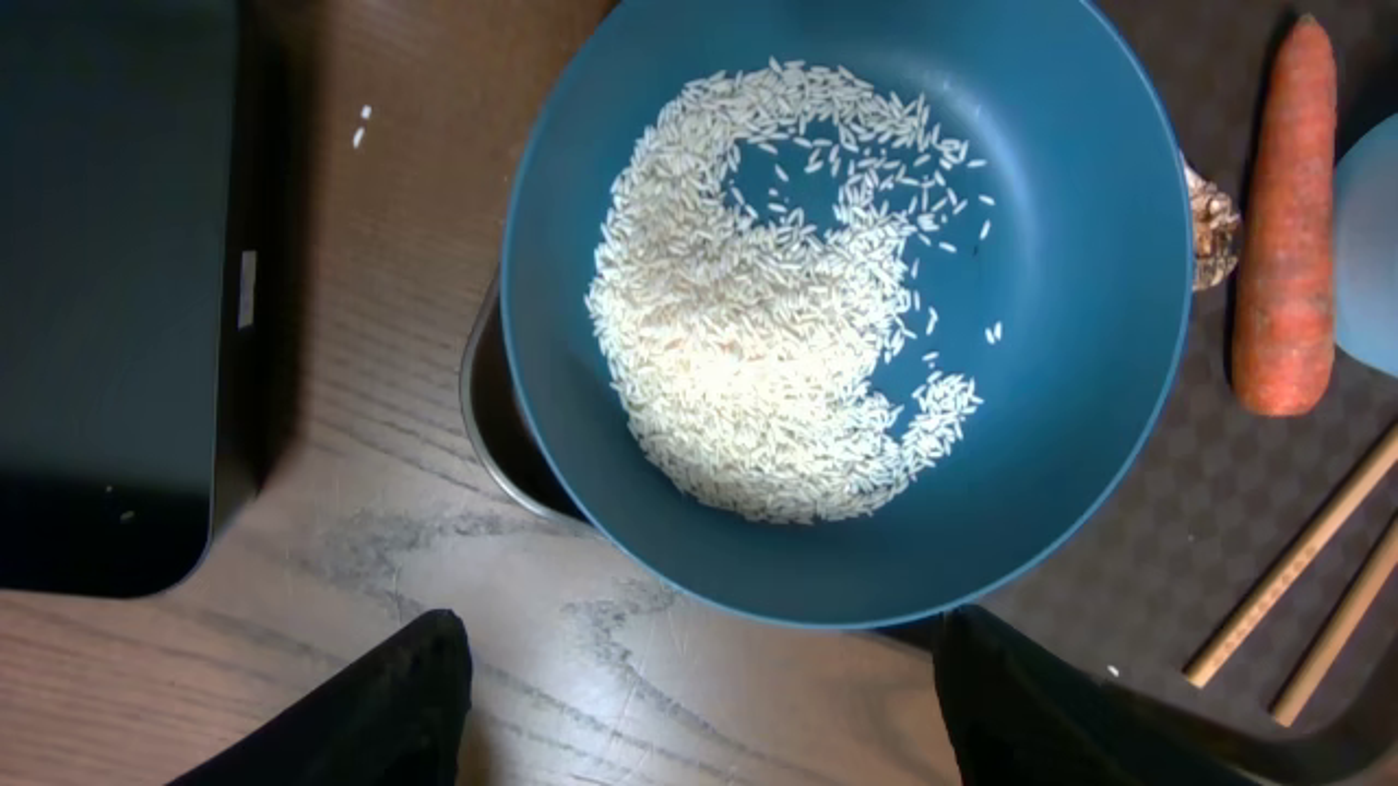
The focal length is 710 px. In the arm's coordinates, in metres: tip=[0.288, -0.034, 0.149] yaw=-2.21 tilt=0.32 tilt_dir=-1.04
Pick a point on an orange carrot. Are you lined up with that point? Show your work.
Orange carrot: at (1283, 326)
Spot straight below the gripper: (647, 426)
Error right in the image ~ 0.224 m
Error up in the image ~ 0.033 m
Image right, in the arm's axes = (cos(yaw), sin(yaw)) = (cos(-2.21), sin(-2.21)) = (-0.597, -0.803)
Image up, in the arm's axes = (-sin(yaw), cos(yaw)) = (0.803, -0.597)
Move = error right * image right + error up * image up = 0.224 * (-0.597, -0.803) + 0.033 * (0.803, -0.597) = (-0.107, -0.200) m
New position = tip + move = (0.288, -0.034) + (-0.107, -0.200) = (0.181, -0.234) m
Length of the move = sqrt((-0.107)**2 + (-0.200)**2) = 0.227 m
Lined up (within 0.02 m)? 0.227 >= 0.02, so no
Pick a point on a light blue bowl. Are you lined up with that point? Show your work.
Light blue bowl: at (1027, 73)
Spot straight below the gripper: (647, 426)
Error right in the image ~ 0.116 m
Error up in the image ~ 0.112 m
Image right, in the arm's axes = (cos(yaw), sin(yaw)) = (cos(-2.21), sin(-2.21)) = (-0.597, -0.803)
Image up, in the arm's axes = (-sin(yaw), cos(yaw)) = (0.803, -0.597)
Move = error right * image right + error up * image up = 0.116 * (-0.597, -0.803) + 0.112 * (0.803, -0.597) = (0.021, -0.160) m
New position = tip + move = (0.288, -0.034) + (0.021, -0.160) = (0.309, -0.194) m
Length of the move = sqrt(0.021**2 + (-0.160)**2) = 0.161 m
Lined up (within 0.02 m)? 0.161 >= 0.02, so no
